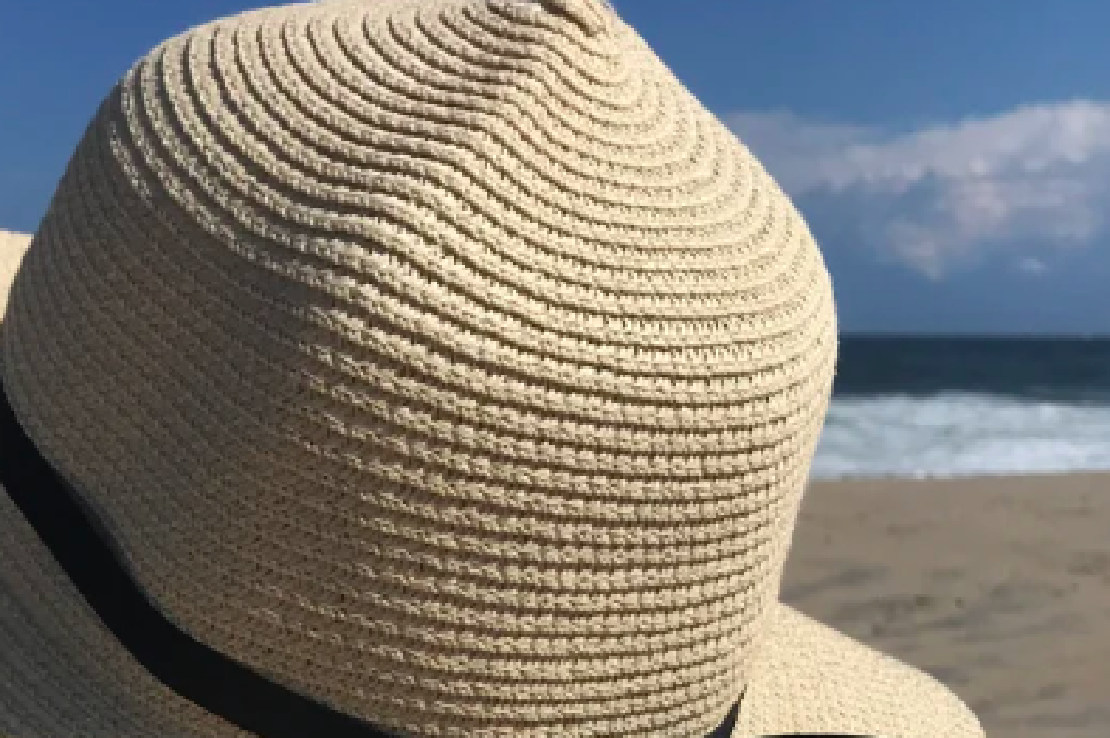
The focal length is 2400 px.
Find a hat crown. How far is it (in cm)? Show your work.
Pixel: (438, 370)
Endpoints: (100, 111), (764, 618)
Apparent size = sqrt((764 - 100)**2 + (618 - 111)**2) = 835 px
Physical size ~ 17.5 cm
Depth = focal length * physical size / apparent size = 2400 * 17.5 / 835 = 50.3 cm
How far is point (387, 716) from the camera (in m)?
0.52
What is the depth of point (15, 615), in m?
0.55
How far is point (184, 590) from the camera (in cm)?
51.2
